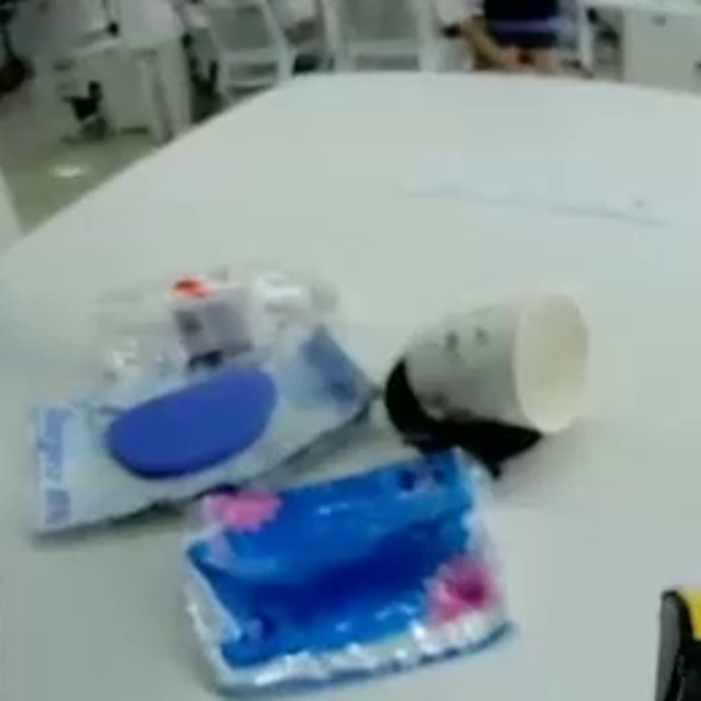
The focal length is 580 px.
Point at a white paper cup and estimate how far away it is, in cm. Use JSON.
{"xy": [507, 364], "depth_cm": 24.9}
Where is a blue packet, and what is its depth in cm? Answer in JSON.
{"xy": [361, 575], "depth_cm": 23.2}
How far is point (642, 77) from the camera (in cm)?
245.2
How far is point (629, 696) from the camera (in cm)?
17.5
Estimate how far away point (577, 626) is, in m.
0.208
